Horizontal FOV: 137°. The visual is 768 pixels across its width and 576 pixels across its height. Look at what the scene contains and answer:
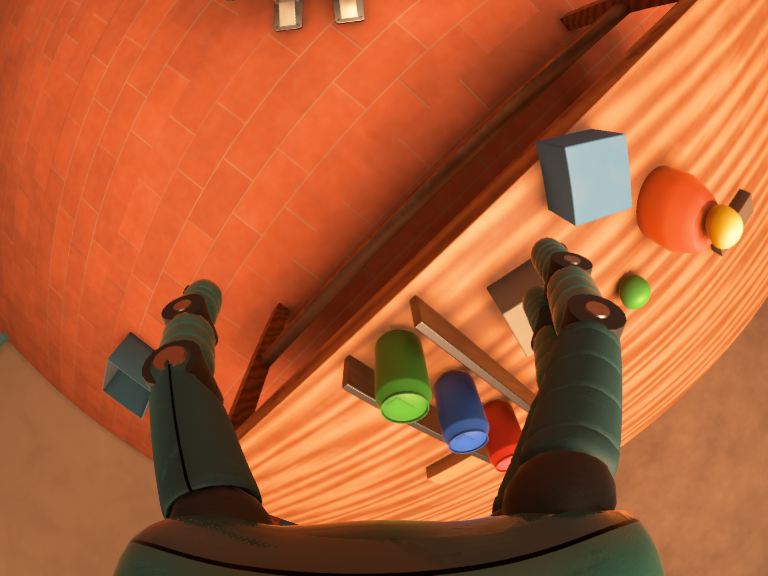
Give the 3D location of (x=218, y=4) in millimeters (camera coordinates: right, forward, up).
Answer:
(-583, 704, 999)

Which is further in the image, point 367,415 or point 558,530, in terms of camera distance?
point 367,415

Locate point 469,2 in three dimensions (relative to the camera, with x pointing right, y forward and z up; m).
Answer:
(0.290, 0.755, 0.969)

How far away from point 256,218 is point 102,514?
266.4 cm

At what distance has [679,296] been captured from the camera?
393mm

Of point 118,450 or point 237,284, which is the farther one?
point 118,450

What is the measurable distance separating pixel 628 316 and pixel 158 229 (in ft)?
5.051

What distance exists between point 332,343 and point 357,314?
0.181 feet

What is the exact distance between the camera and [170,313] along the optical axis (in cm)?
9.8

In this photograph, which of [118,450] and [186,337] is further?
[118,450]

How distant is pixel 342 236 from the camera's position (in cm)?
116.8

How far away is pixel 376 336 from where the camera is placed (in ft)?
1.304

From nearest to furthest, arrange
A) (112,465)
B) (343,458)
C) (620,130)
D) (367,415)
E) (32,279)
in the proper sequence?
1. (620,130)
2. (367,415)
3. (343,458)
4. (32,279)
5. (112,465)

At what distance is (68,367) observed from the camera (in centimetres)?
151.5

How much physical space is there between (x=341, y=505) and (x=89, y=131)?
170.3cm

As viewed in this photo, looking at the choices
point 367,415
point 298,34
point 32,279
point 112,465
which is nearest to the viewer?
point 367,415

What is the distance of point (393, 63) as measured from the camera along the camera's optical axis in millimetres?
873

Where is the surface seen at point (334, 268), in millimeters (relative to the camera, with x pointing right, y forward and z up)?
(-192, 1229, 75)

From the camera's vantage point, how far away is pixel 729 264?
14.39 inches

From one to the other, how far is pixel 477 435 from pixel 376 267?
936mm

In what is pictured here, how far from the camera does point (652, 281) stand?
1.231 feet

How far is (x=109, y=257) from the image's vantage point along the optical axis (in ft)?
3.757

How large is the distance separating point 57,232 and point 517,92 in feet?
6.919
